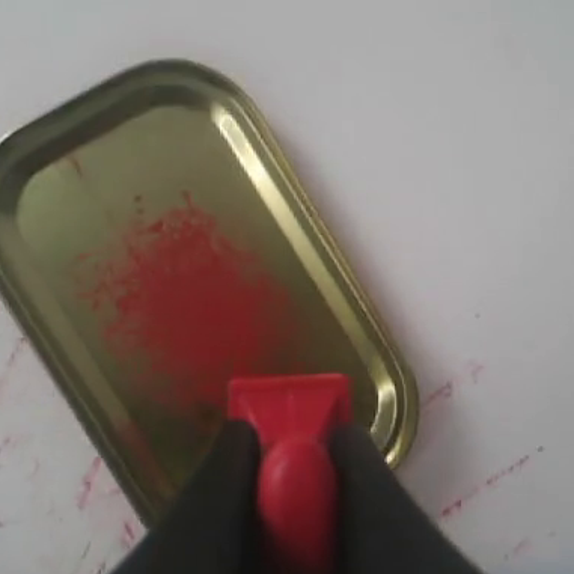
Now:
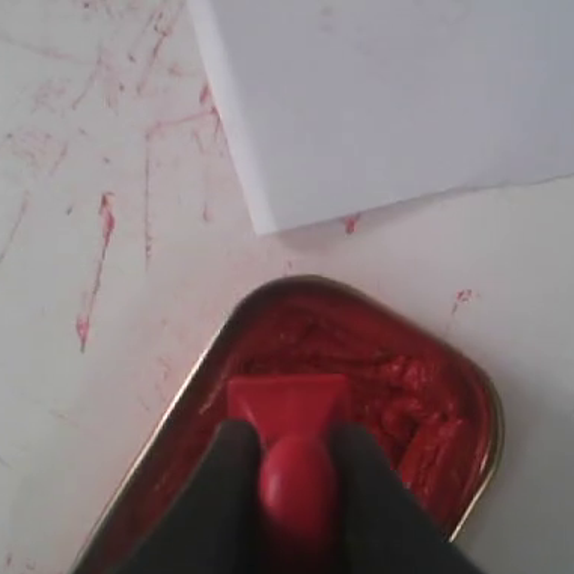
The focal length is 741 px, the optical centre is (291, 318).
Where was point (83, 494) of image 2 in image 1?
out of view
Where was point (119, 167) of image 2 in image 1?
out of view
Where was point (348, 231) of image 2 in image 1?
out of view
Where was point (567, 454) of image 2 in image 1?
out of view
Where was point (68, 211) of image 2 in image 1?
out of view
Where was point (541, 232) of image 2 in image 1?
out of view
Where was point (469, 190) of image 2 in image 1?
out of view
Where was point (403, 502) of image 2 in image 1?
on the gripper
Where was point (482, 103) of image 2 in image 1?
out of view
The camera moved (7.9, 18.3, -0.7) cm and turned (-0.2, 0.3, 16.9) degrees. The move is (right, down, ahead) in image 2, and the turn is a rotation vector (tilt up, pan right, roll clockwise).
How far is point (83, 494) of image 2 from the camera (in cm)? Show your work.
In image 1: out of view, so can't triangulate
Estimated depth ≈ 21.5 cm
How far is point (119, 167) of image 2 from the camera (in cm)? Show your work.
In image 1: out of view, so can't triangulate
Estimated depth ≈ 21.8 cm
